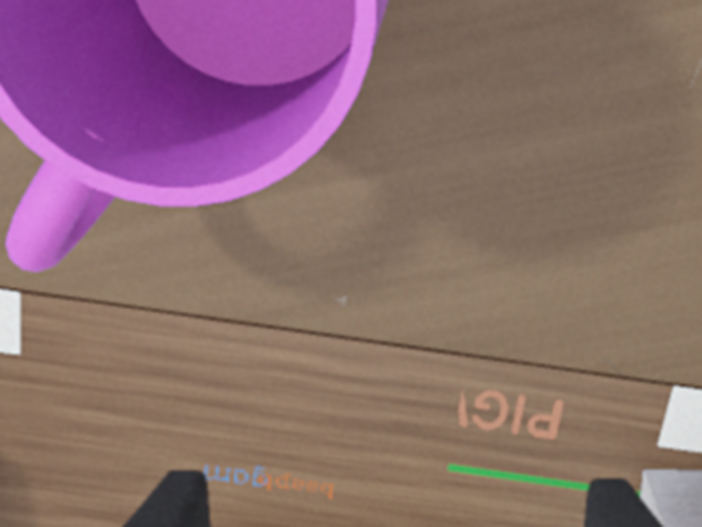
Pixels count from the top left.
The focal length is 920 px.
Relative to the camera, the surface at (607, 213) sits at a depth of 23 cm.
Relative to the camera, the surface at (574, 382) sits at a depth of 25 cm.
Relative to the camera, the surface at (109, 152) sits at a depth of 16 cm.
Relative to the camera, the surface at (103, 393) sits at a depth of 26 cm.
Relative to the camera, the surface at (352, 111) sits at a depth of 22 cm.
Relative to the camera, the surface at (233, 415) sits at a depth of 26 cm.
